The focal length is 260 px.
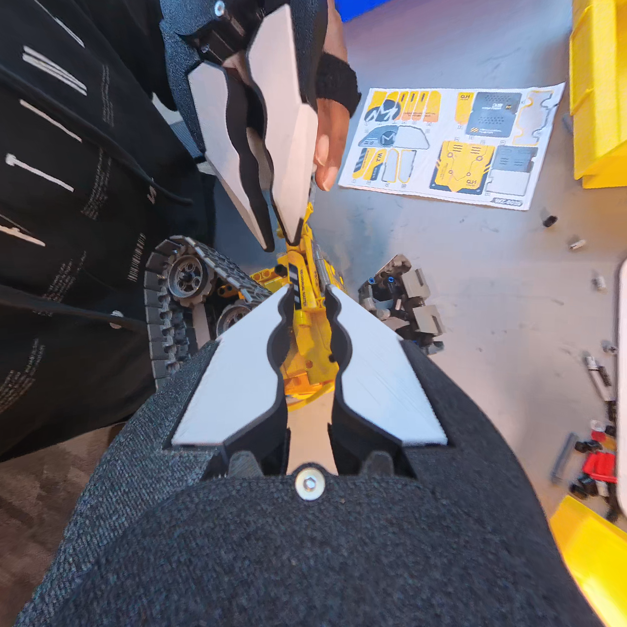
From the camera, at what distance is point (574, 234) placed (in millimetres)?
234

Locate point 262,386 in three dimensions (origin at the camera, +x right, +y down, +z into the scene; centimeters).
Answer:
(-1.5, 2.1, 7.7)

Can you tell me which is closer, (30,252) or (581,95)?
(30,252)

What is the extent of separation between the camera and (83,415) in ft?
0.89

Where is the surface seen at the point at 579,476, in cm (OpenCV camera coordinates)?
(21.0, 12.9, 20.8)

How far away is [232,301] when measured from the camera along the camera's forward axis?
191 millimetres

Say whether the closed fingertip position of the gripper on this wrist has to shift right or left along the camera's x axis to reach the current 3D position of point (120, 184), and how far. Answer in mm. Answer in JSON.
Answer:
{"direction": "left", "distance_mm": 173}

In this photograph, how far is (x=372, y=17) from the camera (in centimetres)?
33.2

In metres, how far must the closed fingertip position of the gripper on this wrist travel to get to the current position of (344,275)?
0.15

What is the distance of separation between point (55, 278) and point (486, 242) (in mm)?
370

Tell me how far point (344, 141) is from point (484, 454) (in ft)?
0.57

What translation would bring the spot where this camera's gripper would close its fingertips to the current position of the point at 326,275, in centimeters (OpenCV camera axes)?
(0.8, -0.9, 1.2)

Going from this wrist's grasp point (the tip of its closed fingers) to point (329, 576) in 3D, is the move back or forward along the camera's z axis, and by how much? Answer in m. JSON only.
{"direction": "back", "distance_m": 0.112}

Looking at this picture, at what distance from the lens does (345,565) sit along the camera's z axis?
4.2 cm

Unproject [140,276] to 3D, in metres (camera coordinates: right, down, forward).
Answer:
(-0.173, -0.037, 0.264)

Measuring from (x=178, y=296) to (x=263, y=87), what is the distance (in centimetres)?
13.0

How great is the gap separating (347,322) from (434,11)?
42.9 centimetres

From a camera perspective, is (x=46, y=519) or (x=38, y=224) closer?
(x=38, y=224)

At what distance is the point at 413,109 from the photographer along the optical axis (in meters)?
0.30

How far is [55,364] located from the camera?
0.21 meters

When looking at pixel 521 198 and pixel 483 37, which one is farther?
pixel 483 37

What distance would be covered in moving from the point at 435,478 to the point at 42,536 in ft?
7.01

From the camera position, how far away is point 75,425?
276 millimetres

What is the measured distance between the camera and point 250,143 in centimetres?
16.3

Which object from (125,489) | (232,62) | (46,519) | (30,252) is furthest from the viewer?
(46,519)

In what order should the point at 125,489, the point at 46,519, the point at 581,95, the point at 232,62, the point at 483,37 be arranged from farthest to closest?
the point at 46,519
the point at 483,37
the point at 581,95
the point at 232,62
the point at 125,489

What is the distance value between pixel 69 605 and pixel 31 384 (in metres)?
0.25
